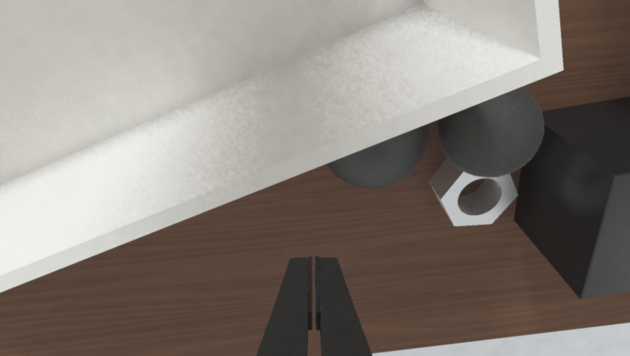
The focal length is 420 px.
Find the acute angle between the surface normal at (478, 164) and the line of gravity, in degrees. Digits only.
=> 38
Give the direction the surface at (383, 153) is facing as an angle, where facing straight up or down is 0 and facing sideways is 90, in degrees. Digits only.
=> 8
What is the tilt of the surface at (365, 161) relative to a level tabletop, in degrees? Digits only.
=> 20
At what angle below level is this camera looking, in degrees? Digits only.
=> 59
